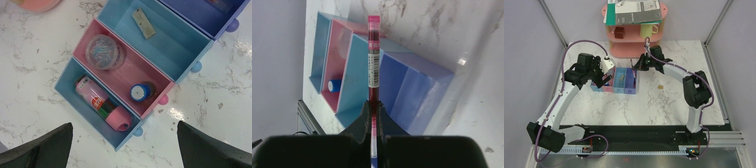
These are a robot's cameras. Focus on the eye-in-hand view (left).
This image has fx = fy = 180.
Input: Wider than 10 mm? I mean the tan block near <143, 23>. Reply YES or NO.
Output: YES.
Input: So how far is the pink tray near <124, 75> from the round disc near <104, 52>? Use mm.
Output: About 67 mm.
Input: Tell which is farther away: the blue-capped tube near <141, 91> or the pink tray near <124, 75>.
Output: The pink tray.
